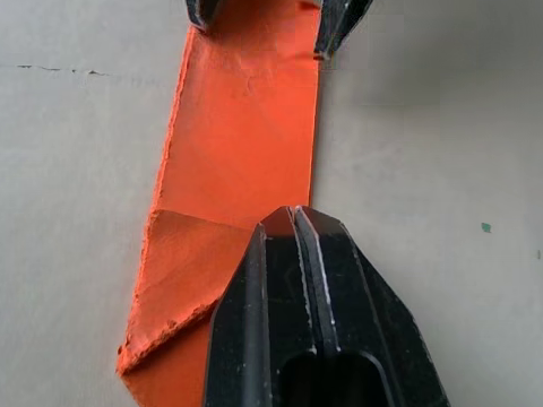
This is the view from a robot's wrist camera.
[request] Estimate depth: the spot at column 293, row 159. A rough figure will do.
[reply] 11 centimeters.
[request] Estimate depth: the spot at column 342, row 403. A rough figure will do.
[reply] 6 centimeters.
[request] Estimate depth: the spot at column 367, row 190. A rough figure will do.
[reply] 11 centimeters.
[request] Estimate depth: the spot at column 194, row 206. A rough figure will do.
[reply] 10 centimeters.
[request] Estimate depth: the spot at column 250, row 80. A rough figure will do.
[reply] 12 centimeters.
